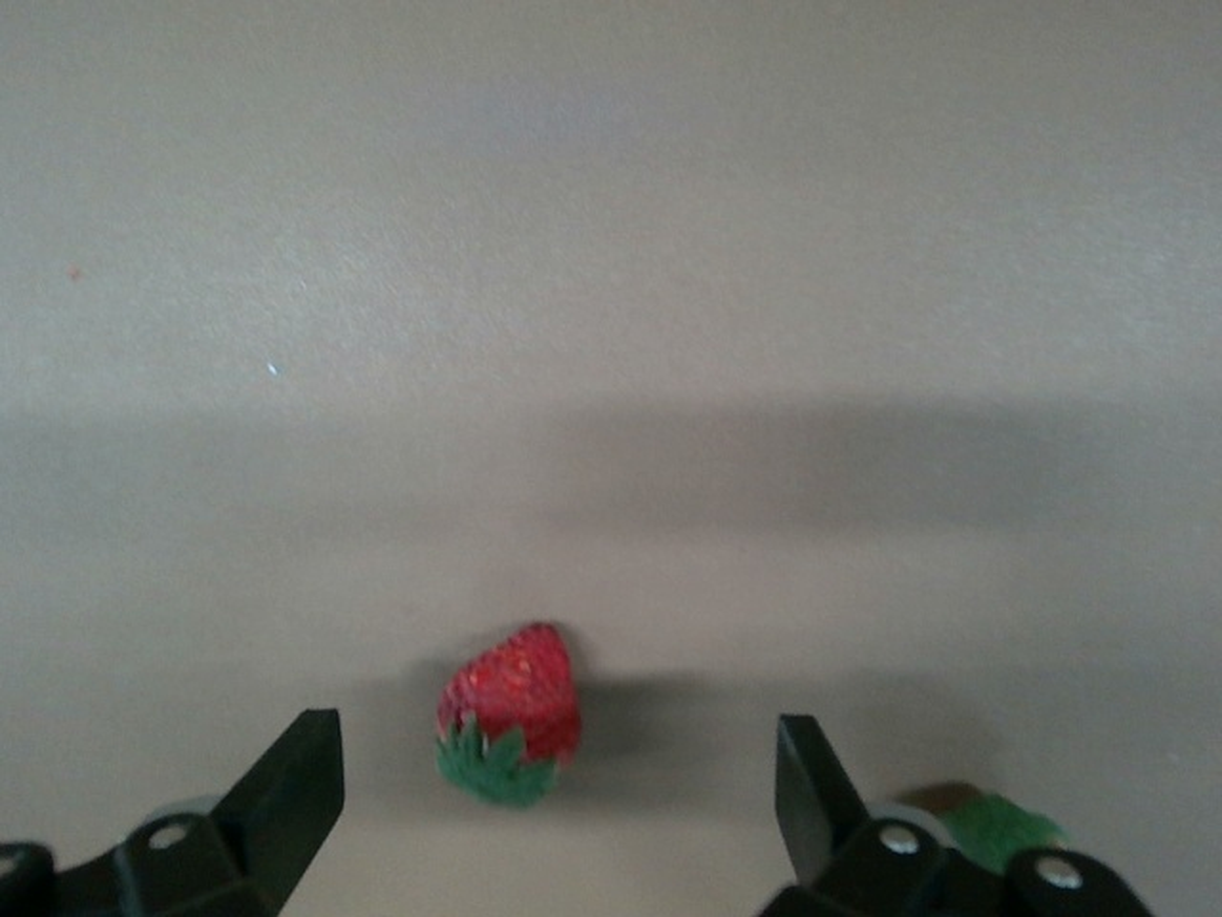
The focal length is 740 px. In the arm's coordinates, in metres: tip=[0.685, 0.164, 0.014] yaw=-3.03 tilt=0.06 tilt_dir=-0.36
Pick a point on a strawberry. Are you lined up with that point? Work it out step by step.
Strawberry: at (508, 715)
Where the gripper would land: (567, 730)
Gap right in the picture ≈ -0.011 m
Gap up in the picture ≈ 0.006 m
Picture right, in the arm's axes = (cos(yaw), sin(yaw)) = (cos(-3.03), sin(-3.03)) = (-0.994, -0.111)
Picture up, in the arm's axes = (-sin(yaw), cos(yaw)) = (0.111, -0.994)
Move = gap right · picture right + gap up · picture up = -0.011 · (-0.994, -0.111) + 0.006 · (0.111, -0.994) = (0.012, -0.005) m
New position = tip + move = (0.685, 0.164) + (0.012, -0.005) = (0.697, 0.159) m
Length of the move = √(0.012² + (-0.005)²) = 0.013 m
Lined up (within 0.02 m)? 0.013 < 0.02, so yes
